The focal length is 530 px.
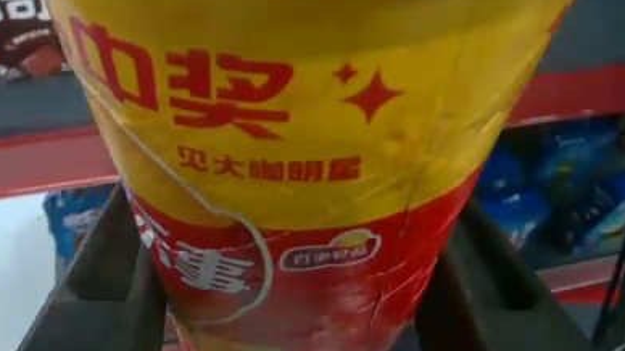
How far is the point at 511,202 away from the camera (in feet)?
2.391

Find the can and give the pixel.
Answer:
(289,153)

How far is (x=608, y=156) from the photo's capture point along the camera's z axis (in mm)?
762

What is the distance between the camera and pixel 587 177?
756mm

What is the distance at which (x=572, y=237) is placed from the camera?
73.9 cm

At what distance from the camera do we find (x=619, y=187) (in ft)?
2.353

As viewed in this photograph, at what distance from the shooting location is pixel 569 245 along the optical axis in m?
0.739
